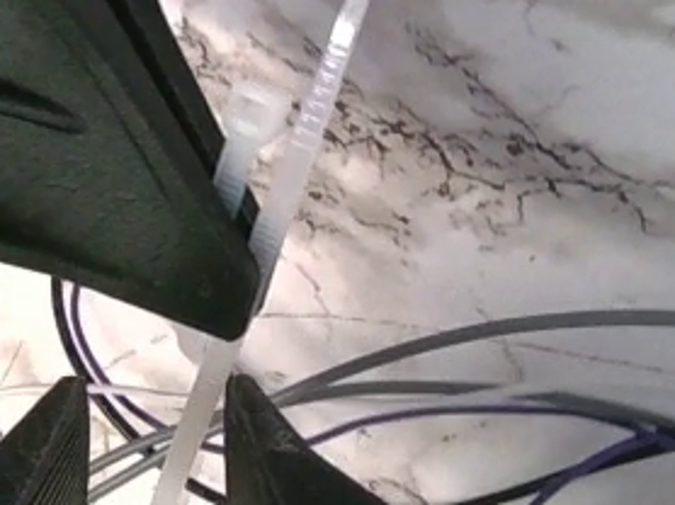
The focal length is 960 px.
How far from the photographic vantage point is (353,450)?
0.211 m

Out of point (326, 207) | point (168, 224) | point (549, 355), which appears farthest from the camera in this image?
point (326, 207)

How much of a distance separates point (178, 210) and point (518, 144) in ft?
0.340

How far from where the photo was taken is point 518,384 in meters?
0.202

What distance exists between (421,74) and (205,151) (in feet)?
0.321

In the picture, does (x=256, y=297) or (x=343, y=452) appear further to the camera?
(x=343, y=452)

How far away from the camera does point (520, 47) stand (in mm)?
216

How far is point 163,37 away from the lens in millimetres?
135

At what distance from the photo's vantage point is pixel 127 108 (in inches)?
4.86

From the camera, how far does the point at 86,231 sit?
0.133 metres

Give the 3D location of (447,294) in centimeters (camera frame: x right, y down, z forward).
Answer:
(2.3, 0.9, 21.1)

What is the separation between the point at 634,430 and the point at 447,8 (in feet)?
0.326

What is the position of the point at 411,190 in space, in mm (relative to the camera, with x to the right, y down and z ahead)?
(16, -14, 218)

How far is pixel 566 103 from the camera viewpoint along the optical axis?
0.210 metres

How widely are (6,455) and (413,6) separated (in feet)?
0.512

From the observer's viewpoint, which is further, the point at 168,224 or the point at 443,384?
the point at 443,384

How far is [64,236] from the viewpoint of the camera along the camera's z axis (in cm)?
13.4
